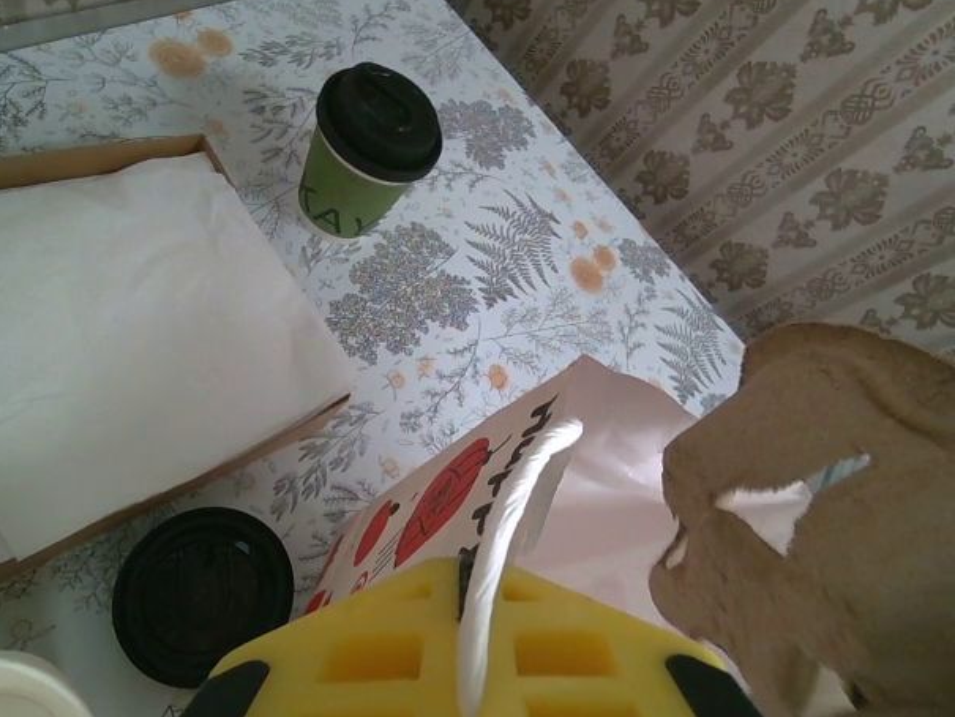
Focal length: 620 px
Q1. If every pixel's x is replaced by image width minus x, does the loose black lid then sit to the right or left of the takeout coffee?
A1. right

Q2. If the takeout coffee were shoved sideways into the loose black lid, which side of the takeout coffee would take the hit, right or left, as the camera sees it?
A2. left

